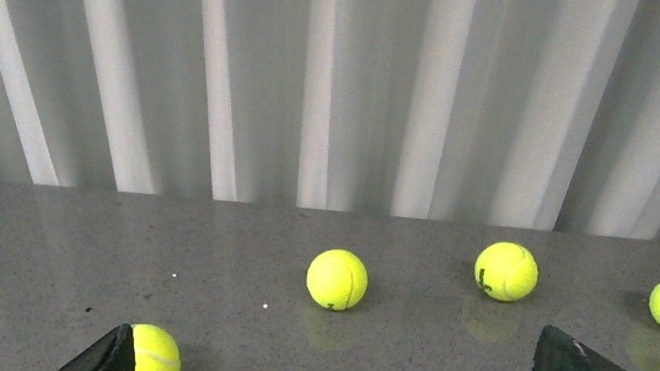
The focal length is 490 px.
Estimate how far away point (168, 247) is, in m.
0.651
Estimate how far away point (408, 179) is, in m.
0.721
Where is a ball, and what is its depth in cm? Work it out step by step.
Pixel: (337, 279)
Endpoints: (336, 249), (336, 310)
Apparent span = 310 - 249 = 61 px
True span ≈ 6.6 cm
Distance from the camera = focal length * true span / apparent span = 490 * 6.6 / 61 = 53.0 cm
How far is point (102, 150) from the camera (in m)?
0.791
